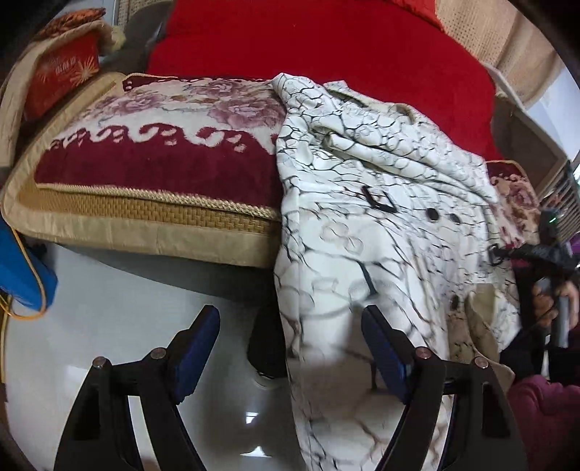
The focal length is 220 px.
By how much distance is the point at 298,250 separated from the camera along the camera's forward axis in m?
0.14

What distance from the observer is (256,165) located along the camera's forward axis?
0.801ft

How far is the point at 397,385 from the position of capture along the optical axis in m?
0.06

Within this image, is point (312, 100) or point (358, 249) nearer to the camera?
point (358, 249)

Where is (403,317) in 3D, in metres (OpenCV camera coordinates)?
(0.063, 0.038, 0.108)

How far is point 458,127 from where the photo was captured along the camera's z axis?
53.0cm

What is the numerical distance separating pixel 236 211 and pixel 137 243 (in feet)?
0.54

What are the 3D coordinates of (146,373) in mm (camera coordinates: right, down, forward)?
(-49, 43, 57)

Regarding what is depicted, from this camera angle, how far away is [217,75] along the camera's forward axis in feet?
1.50

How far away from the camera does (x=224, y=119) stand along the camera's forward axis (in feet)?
0.92

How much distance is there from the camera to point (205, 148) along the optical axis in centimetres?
24.6

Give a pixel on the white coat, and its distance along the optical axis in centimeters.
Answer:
(362, 225), 14.4 centimeters

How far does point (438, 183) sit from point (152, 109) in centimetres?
49.1

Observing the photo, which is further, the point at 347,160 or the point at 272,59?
the point at 272,59

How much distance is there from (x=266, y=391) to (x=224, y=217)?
42.4 cm

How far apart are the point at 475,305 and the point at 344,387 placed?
9.84 inches

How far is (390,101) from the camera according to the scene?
0.52 meters

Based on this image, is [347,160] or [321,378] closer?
[321,378]
